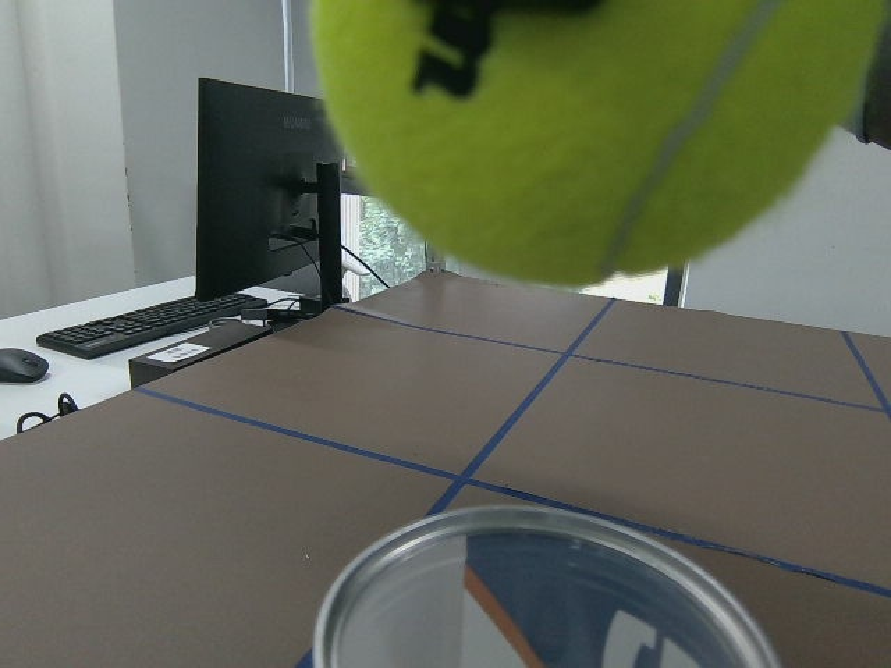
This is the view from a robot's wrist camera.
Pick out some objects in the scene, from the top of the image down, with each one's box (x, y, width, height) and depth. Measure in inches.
1. black computer monitor: [196, 78, 165, 227]; 42.5 in
2. black keyboard: [36, 294, 230, 65]; 43.4 in
3. black box: [129, 320, 144, 68]; 35.0 in
4. black computer mouse: [0, 348, 49, 35]; 37.9 in

